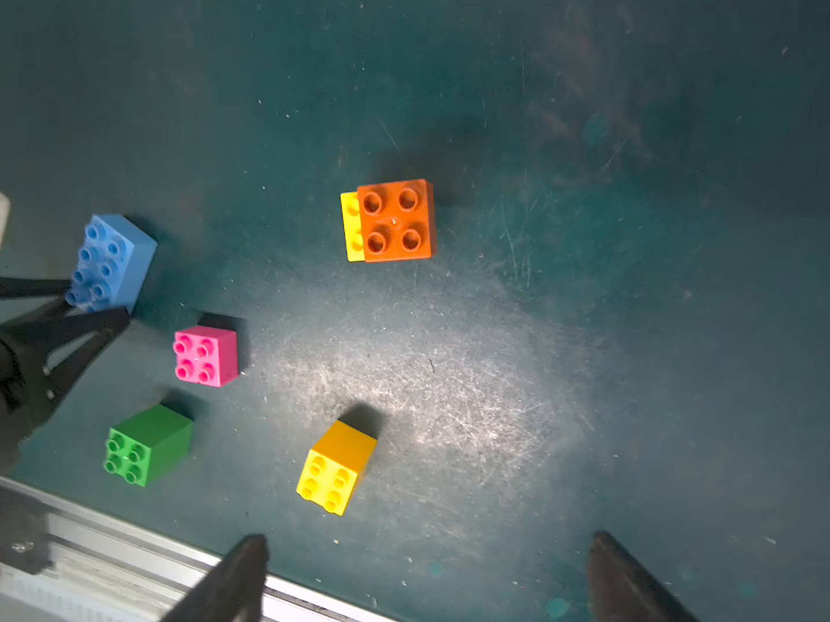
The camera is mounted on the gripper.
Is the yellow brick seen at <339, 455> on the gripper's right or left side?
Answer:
Left.
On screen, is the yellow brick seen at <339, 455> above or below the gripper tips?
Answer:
Above.
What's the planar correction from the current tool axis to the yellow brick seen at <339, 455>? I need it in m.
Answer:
0.047m to the left and 0.081m down.
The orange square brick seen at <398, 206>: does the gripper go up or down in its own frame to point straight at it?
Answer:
Up.
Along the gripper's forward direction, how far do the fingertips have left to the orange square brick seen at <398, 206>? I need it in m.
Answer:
About 0.117m.
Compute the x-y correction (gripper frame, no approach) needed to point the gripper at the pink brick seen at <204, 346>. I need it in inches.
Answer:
5.4in to the left and 1.2in down.
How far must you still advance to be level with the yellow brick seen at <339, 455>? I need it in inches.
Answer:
About 4.9in.
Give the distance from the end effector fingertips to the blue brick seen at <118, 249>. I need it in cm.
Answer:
About 27.0cm.
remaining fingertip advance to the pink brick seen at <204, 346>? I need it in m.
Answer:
About 0.160m.
